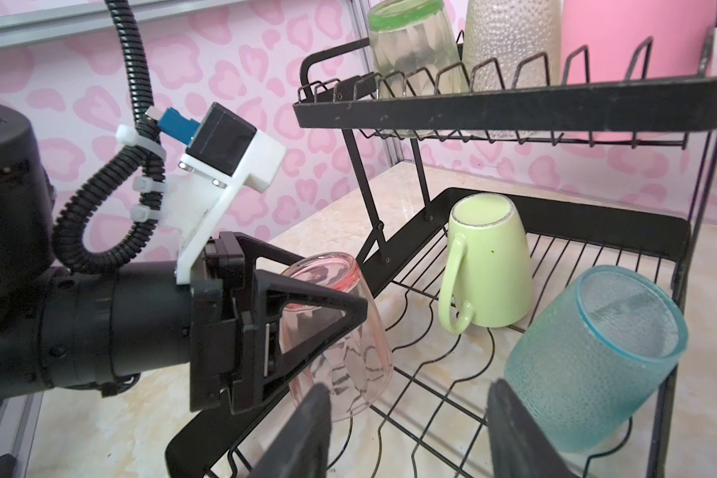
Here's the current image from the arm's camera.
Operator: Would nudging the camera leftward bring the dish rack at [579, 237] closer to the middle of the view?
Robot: no
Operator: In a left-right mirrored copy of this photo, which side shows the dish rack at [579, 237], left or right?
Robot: left
